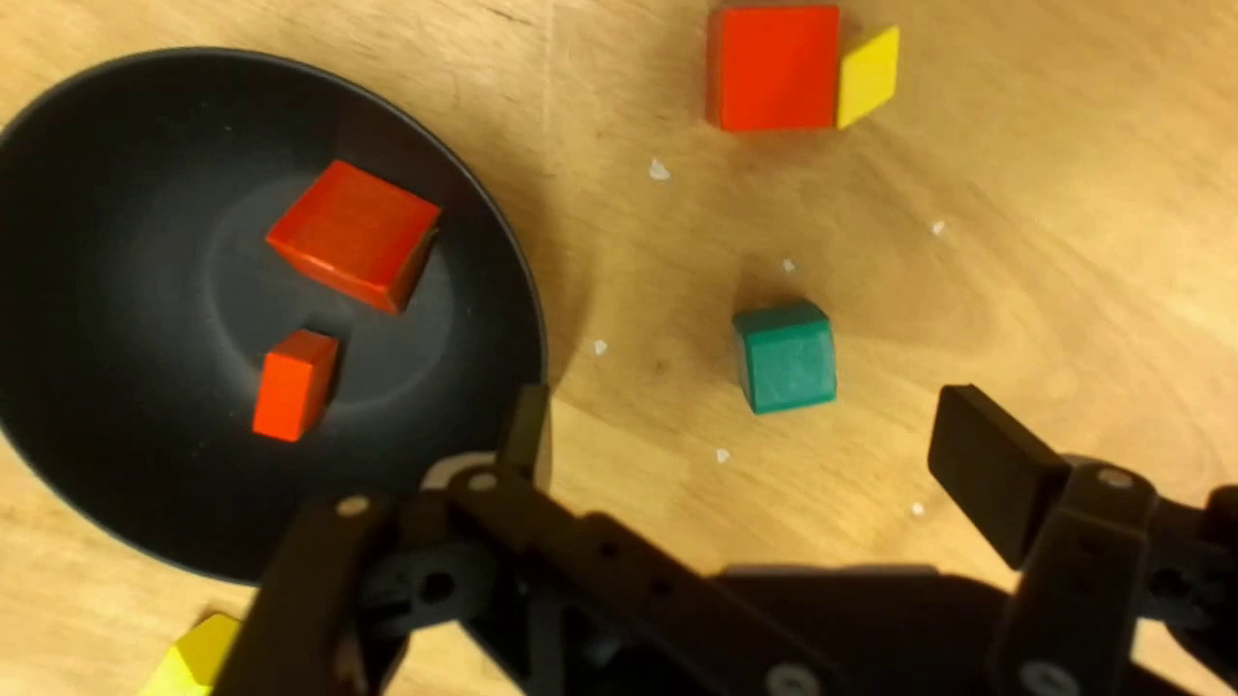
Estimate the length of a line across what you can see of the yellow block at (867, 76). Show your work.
Real span: about 1.8 cm
Opposite edges: (839, 74), (895, 79)
Span in the image = sqrt((895 - 839)^2 + (79 - 74)^2) = 56 px
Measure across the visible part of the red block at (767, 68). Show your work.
Real span: about 4.1 cm
Opposite edges: (710, 68), (839, 68)
Span in the image = 839 - 710 = 129 px
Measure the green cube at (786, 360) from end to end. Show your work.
Real span: about 3.9 cm
Opposite edges: (777, 307), (794, 408)
Span in the image = sqrt((794 - 777)^2 + (408 - 307)^2) = 102 px
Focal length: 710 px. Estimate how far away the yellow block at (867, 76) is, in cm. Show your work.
Depth = focal length * real span / span in the image = 710 * 1.8 / 56 = 22.8 cm
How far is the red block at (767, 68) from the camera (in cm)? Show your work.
Depth = focal length * real span / span in the image = 710 * 4.1 / 129 = 22.6 cm
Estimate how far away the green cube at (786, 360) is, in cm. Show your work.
Depth = focal length * real span / span in the image = 710 * 3.9 / 102 = 27.1 cm
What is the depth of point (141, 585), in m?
0.318
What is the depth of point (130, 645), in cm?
33.0
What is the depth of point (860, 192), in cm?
26.8
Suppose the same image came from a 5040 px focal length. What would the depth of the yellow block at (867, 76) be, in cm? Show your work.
Depth = focal length * real span / span in the image = 5040 * 1.8 / 56 = 162.0 cm
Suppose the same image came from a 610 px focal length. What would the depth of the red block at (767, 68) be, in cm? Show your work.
Depth = focal length * real span / span in the image = 610 * 4.1 / 129 = 19.4 cm
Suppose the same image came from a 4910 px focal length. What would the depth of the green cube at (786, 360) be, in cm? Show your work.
Depth = focal length * real span / span in the image = 4910 * 3.9 / 102 = 187.7 cm
